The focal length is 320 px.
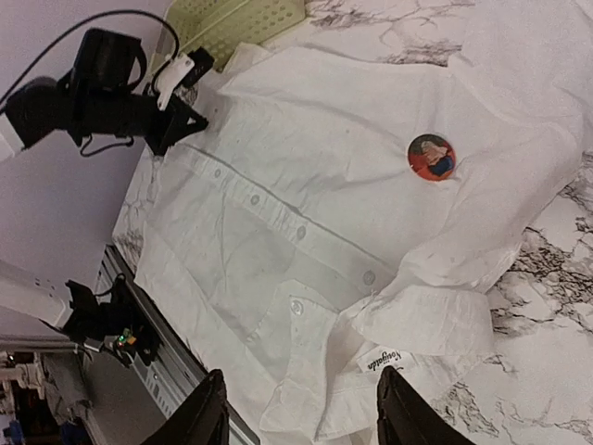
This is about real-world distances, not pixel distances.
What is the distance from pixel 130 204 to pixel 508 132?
2.051 feet

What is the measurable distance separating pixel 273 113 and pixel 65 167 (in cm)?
45.3

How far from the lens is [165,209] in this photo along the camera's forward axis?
0.481 metres

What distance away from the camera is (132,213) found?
0.558 meters

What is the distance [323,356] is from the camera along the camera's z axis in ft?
0.687

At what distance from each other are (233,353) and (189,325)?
92mm

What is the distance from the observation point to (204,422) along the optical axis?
6.9 cm

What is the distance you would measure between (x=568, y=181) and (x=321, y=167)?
0.782 ft

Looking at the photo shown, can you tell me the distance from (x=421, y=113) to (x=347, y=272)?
0.167 m

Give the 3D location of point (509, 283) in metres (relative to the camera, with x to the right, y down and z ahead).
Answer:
(0.168, 0.049, 0.210)

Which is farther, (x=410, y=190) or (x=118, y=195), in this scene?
(x=118, y=195)

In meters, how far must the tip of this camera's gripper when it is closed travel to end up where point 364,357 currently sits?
0.126

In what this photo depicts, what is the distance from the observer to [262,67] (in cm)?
41.1

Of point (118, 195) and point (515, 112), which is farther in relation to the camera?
point (118, 195)

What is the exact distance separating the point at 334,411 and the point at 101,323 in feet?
1.371

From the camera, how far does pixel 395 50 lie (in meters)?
0.303

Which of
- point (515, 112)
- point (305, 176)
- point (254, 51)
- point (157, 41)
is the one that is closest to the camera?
point (515, 112)

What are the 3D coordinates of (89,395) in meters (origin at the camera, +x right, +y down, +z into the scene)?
(-0.547, 0.457, 0.617)

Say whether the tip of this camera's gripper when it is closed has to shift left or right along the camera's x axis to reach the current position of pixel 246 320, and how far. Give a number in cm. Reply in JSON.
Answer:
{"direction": "left", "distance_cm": 6.0}

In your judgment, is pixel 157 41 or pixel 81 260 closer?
pixel 157 41

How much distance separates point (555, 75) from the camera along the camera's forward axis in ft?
0.664

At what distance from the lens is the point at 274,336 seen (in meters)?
0.317

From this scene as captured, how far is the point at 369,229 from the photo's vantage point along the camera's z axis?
28.4 centimetres

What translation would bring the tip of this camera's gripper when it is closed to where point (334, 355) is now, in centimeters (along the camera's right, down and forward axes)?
(2.5, 4.2, 11.6)

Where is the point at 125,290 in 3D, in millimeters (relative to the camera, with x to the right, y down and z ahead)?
(-332, 134, 539)

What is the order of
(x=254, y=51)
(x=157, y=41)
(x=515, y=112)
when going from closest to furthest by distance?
(x=515, y=112)
(x=254, y=51)
(x=157, y=41)

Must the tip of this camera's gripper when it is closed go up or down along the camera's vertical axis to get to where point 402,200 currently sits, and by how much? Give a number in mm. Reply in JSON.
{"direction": "up", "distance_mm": 71}
